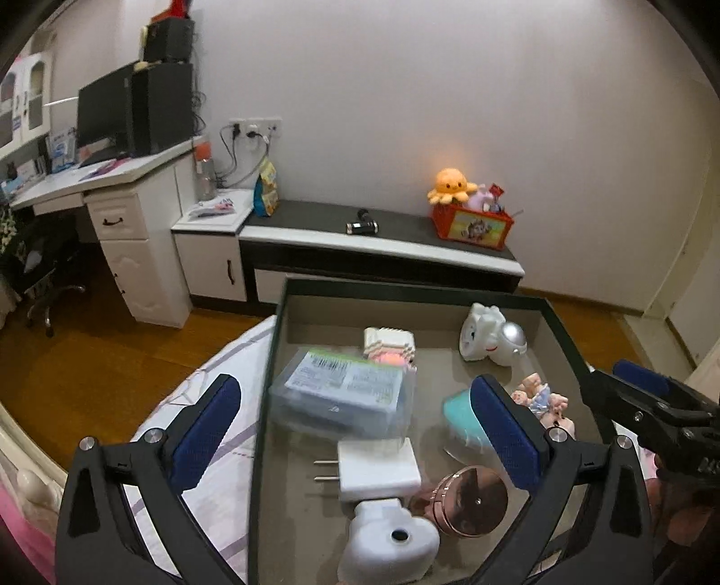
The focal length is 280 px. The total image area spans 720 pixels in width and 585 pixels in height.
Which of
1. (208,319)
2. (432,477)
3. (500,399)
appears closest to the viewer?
(500,399)

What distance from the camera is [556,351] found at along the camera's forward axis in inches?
8.94

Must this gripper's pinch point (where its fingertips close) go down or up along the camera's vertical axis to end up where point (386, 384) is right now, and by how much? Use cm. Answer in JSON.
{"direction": "down", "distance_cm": 2.7}

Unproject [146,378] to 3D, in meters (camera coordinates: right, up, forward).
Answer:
(-0.828, -0.329, 0.846)

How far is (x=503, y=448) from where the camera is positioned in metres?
0.07

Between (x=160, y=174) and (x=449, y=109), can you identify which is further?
(x=449, y=109)

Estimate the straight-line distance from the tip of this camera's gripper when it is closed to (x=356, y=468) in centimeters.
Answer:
6.8

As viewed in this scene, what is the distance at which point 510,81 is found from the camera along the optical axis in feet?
2.59

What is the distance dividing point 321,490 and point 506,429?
0.13 meters

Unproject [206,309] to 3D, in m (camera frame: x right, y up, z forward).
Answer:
(-0.693, -0.063, 1.180)

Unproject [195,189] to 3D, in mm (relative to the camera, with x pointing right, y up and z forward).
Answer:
(-692, 470, 1016)

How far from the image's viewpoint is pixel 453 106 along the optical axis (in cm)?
91.3

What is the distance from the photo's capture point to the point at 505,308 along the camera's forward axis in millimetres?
256

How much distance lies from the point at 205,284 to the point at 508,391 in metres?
1.16

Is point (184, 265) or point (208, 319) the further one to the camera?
point (208, 319)

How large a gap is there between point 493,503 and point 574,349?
18.0cm

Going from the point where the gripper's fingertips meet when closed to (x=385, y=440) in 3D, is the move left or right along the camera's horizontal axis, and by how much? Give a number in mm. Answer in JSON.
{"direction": "right", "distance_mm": 21}

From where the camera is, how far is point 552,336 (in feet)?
0.78

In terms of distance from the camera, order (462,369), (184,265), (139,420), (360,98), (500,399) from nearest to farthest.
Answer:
(500,399) → (462,369) → (139,420) → (360,98) → (184,265)

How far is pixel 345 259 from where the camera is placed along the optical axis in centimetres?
99.9

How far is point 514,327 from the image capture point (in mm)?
229

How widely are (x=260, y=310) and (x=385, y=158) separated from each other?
85.8 centimetres

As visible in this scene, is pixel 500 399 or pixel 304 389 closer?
pixel 500 399

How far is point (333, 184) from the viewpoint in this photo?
1.17 m

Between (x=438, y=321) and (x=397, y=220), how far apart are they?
3.217 ft

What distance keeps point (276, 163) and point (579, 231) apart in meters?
1.73

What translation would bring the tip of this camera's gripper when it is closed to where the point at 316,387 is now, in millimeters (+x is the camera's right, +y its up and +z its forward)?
(-24, -26, 47)
